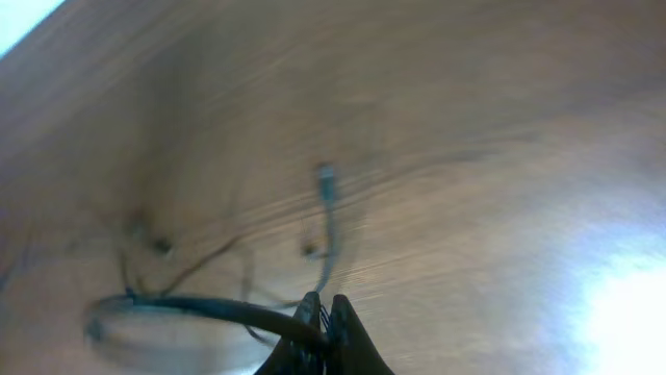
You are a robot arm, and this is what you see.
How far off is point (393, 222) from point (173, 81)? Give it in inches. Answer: 13.0 inches
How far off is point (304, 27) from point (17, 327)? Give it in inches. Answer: 28.0 inches
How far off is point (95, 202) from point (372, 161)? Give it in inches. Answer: 16.7 inches
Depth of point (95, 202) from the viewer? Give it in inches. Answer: 19.8 inches
